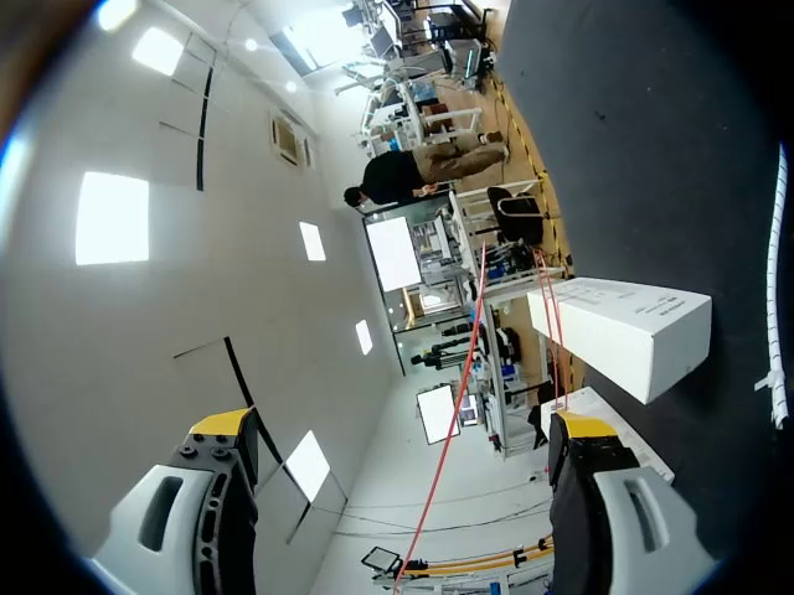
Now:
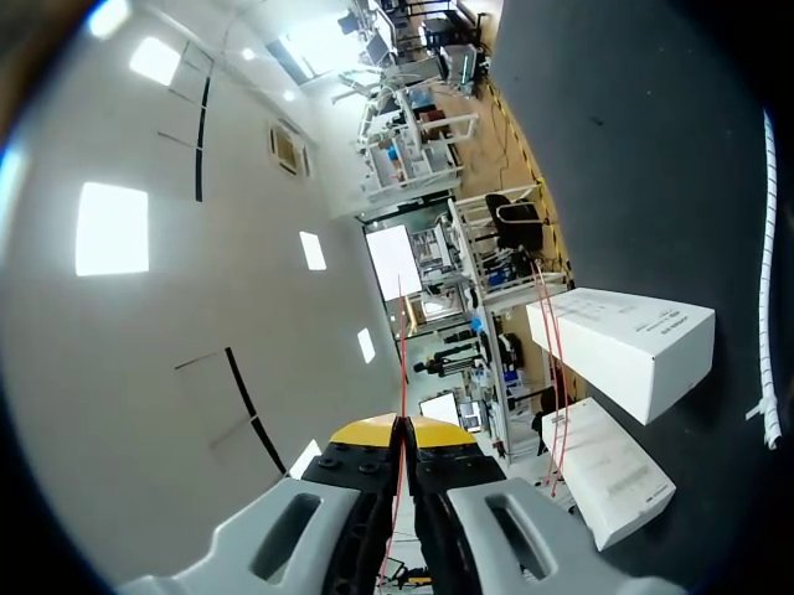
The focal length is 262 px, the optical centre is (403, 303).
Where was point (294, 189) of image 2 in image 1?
[295, 179]
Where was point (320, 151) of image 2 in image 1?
[322, 142]
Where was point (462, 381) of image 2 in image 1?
[459, 374]
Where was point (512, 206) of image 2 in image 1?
[514, 199]
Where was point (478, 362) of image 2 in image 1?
[476, 355]
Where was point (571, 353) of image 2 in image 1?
[570, 337]
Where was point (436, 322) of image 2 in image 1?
[434, 315]
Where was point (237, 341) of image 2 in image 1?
[236, 329]
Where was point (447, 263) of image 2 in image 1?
[446, 255]
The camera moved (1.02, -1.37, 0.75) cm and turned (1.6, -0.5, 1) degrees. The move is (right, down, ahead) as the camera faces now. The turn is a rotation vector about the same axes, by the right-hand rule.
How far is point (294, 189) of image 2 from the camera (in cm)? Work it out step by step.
Same point in image 1: (295, 179)
Lens distortion: too large to triangulate
Depth ≈ 338.9 cm
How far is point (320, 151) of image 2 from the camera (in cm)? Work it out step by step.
Same point in image 1: (322, 142)
Lens distortion: too large to triangulate
Depth ≈ 436.9 cm
